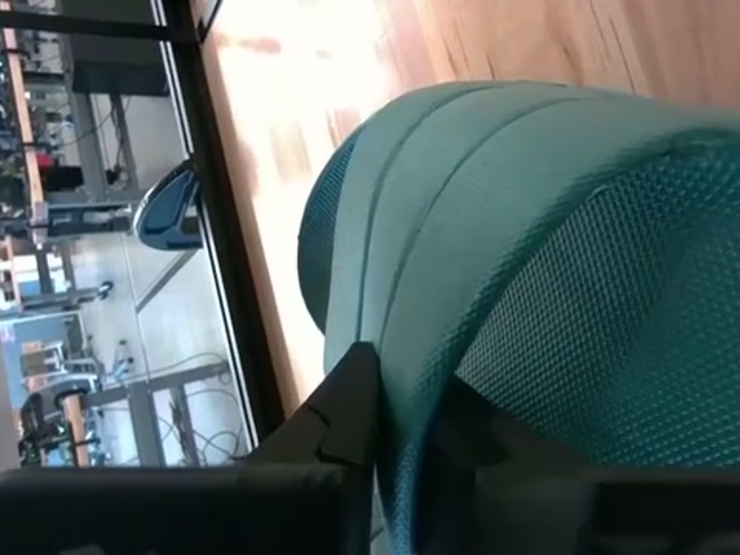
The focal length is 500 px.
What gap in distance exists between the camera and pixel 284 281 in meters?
0.293

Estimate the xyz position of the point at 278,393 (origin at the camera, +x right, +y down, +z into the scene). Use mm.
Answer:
(-61, 77, 326)

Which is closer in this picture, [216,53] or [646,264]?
[646,264]

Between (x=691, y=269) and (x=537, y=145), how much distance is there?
1.97 inches

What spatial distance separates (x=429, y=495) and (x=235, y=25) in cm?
30.8

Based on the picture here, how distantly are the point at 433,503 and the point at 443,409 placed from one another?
0.046ft

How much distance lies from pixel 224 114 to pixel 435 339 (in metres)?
0.303

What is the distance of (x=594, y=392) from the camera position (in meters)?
0.126

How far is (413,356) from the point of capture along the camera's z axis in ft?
0.275

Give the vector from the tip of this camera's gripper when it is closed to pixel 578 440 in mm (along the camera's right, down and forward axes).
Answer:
(48, 21, 18)

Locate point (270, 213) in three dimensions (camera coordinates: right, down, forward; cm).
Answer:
(-6.0, -3.8, 29.4)

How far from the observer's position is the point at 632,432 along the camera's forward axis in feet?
0.403

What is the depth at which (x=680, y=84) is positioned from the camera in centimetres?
11.1

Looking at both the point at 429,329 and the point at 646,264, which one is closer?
the point at 429,329

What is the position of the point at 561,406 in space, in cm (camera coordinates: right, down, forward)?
(4.9, 3.3, 12.9)

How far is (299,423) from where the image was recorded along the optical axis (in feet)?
0.224

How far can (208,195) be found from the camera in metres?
0.336

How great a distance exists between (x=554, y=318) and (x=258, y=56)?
235 mm

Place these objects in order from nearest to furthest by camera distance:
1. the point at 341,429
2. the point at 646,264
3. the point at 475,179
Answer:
the point at 341,429 < the point at 475,179 < the point at 646,264

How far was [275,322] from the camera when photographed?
0.310 meters

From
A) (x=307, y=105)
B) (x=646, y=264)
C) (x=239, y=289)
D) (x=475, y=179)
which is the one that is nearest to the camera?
(x=475, y=179)

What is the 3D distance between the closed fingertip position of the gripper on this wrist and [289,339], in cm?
19.6

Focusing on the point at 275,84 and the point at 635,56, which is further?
the point at 275,84

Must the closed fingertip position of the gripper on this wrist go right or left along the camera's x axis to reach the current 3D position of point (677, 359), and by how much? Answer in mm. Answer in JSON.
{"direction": "right", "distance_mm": 64}

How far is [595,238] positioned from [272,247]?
215 mm

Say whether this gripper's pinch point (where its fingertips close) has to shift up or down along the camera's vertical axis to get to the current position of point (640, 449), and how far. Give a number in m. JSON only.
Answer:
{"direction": "down", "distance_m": 0.021}

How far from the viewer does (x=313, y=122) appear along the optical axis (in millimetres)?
242
